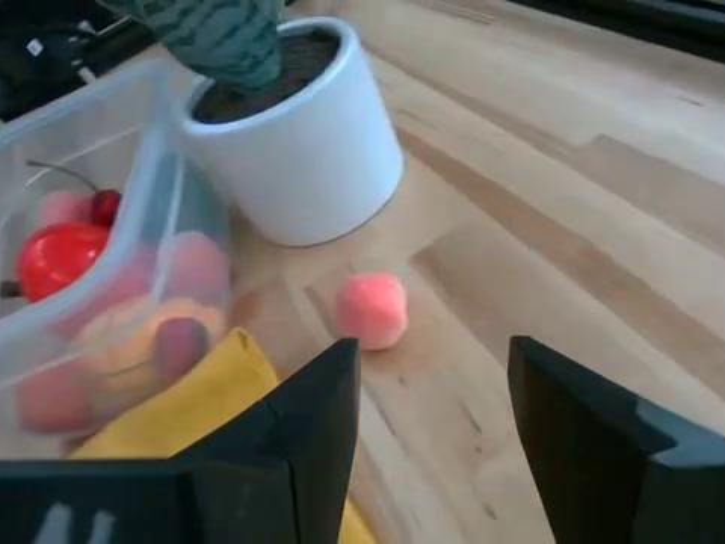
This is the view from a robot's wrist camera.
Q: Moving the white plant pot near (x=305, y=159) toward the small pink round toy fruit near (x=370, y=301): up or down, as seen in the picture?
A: down
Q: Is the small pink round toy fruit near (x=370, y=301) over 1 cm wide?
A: yes
